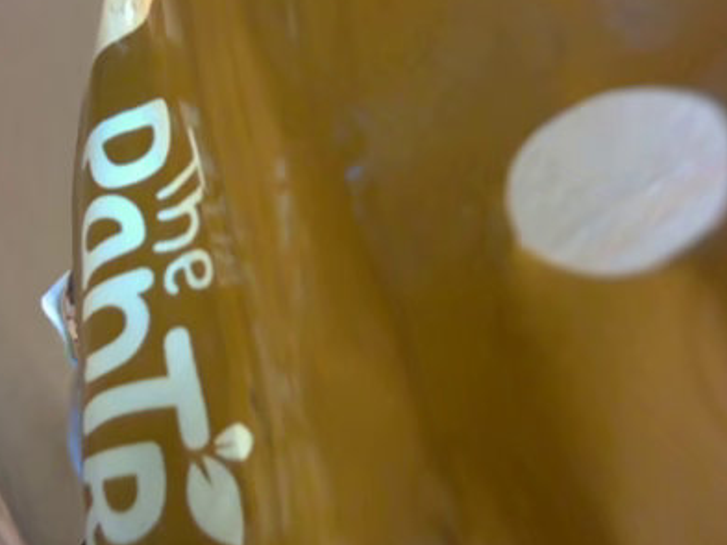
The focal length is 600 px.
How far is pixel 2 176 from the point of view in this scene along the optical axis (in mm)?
321

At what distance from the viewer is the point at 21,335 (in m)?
0.31

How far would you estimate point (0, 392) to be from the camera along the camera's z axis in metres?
0.31

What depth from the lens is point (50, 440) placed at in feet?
0.99

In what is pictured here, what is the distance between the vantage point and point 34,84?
32.3 centimetres

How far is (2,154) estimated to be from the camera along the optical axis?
322 millimetres

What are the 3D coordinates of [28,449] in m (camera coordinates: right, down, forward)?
(-0.180, 0.096, 0.302)

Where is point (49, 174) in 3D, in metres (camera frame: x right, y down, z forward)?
(-0.177, -0.055, 0.316)

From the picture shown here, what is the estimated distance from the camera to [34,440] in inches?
11.86

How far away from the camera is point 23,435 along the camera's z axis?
0.30 metres

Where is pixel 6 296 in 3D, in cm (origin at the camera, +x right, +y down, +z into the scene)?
(-20.1, 1.4, 31.3)

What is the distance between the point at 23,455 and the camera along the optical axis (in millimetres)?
302
